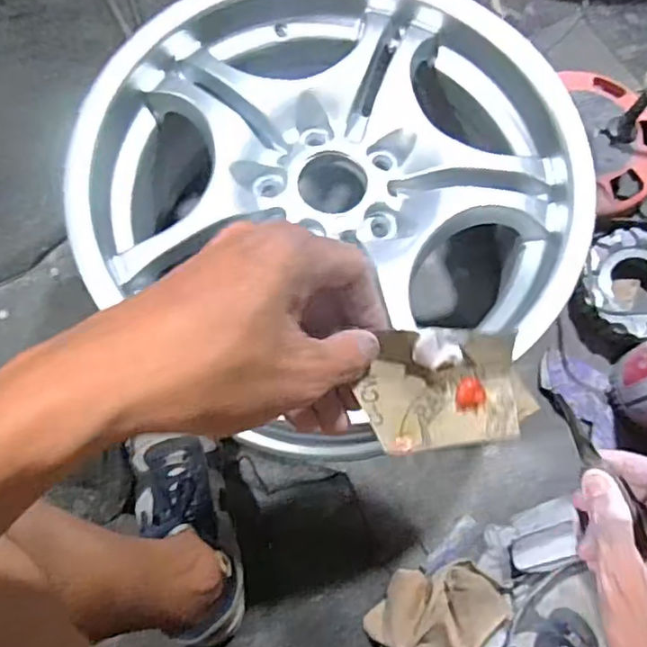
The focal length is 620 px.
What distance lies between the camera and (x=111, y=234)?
55.3 centimetres

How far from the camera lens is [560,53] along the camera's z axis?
2.859ft

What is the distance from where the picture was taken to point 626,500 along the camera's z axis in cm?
35.6

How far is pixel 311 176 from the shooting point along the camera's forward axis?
31.00 inches

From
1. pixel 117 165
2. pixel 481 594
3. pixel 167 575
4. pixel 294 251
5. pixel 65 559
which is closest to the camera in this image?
pixel 294 251

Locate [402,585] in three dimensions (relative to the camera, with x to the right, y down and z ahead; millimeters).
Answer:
(81, 269, 633)

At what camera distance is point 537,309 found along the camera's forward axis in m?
0.52

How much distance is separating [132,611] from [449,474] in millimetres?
373

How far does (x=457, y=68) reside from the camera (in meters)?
0.63

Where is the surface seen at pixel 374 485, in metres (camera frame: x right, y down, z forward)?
(0.057, 0.180, 0.686)

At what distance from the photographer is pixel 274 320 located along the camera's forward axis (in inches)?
8.41

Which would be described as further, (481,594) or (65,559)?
(481,594)

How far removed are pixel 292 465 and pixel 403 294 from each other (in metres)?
0.27

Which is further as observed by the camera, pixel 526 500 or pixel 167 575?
pixel 526 500

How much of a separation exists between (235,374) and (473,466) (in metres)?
0.56

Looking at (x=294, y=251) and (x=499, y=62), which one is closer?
(x=294, y=251)

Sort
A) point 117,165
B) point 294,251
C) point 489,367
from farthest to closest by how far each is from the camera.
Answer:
point 117,165
point 489,367
point 294,251

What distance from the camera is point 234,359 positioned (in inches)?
7.91

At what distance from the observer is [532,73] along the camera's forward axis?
58.5 cm

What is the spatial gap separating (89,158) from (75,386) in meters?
0.42

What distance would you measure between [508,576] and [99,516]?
44.7 cm

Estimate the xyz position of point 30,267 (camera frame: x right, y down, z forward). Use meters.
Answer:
(-0.363, -0.069, 0.770)

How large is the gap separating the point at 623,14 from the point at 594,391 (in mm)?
551
